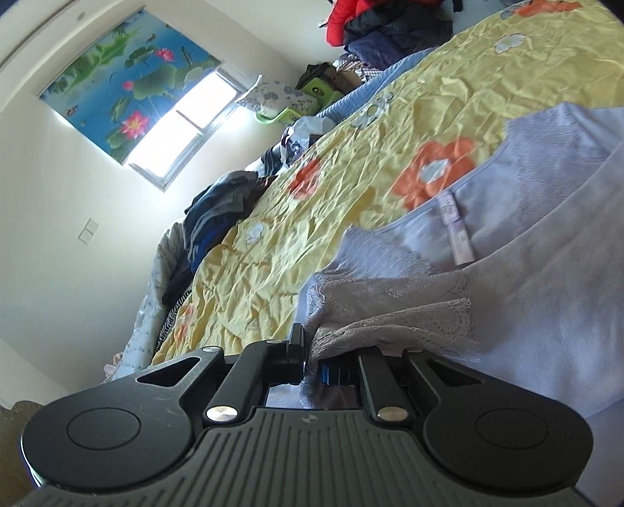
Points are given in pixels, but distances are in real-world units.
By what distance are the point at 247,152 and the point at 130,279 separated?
1.330 m

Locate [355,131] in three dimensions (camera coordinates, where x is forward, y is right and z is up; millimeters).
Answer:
(472, 84, 228)

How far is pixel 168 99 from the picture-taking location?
1829mm

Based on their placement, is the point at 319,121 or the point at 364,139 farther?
the point at 319,121

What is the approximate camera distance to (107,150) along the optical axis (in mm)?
1641

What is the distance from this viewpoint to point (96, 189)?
64.41 inches

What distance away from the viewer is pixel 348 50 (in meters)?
1.236

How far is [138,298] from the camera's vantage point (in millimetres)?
1831

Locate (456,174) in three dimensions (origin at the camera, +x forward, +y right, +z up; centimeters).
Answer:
(21.2, 12.3, 7.2)

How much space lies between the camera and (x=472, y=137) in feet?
0.717

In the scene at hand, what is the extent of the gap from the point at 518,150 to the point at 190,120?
2331mm

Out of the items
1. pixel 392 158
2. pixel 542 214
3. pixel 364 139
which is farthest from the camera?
pixel 364 139

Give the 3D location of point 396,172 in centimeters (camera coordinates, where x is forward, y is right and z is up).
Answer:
(28.8, 9.3, 9.3)

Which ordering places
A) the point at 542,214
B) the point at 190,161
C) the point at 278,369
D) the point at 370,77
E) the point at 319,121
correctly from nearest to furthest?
1. the point at 278,369
2. the point at 542,214
3. the point at 319,121
4. the point at 370,77
5. the point at 190,161

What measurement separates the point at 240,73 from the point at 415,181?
8.222 ft

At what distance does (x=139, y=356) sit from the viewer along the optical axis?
2.739 ft

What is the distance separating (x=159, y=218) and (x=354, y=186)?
1923 mm

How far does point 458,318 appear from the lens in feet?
0.383

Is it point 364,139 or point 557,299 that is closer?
point 557,299

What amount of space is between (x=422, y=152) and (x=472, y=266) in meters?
0.170

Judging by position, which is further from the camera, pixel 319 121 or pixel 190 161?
pixel 190 161

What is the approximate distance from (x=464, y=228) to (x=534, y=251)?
59 millimetres

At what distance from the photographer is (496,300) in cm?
12.8
